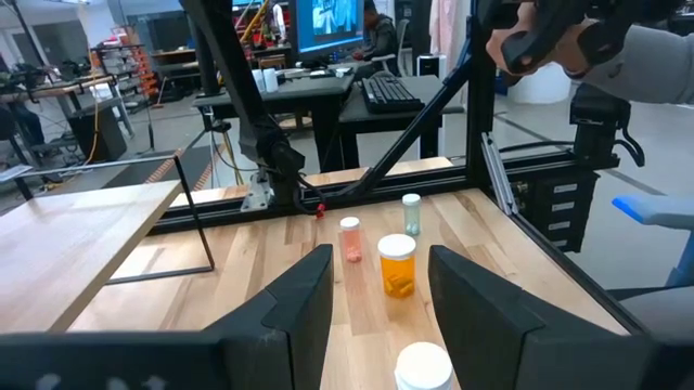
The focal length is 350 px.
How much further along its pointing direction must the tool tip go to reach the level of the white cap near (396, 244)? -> about 27.4 cm
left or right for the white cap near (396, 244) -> right
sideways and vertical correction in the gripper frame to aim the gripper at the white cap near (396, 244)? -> right: 4.3 cm / down: 13.7 cm
